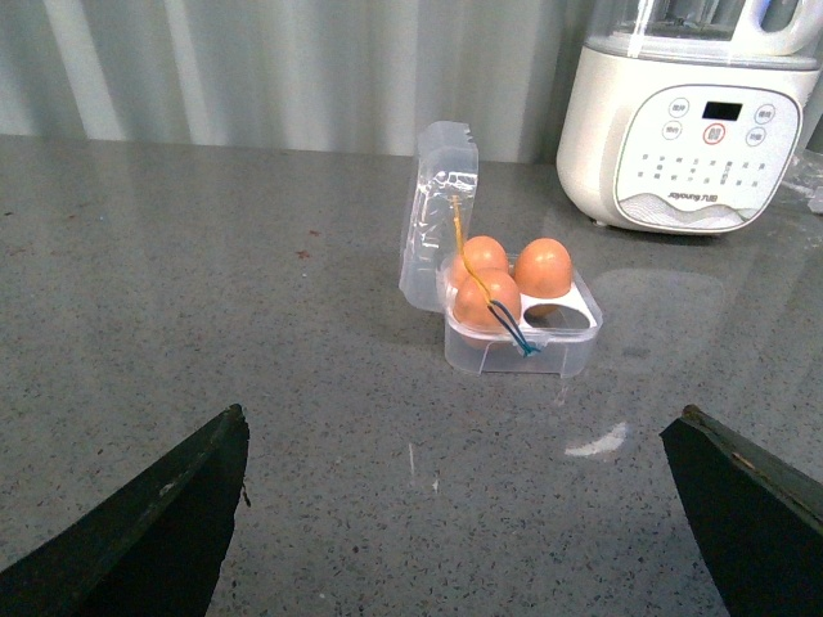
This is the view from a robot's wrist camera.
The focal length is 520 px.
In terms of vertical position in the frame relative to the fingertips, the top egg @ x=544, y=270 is further up.
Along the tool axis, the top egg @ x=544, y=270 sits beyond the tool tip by 23.7 cm.
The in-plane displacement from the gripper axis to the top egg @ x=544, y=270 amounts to 8.2 cm right and 7.7 cm down.
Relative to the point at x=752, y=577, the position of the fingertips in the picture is higher.
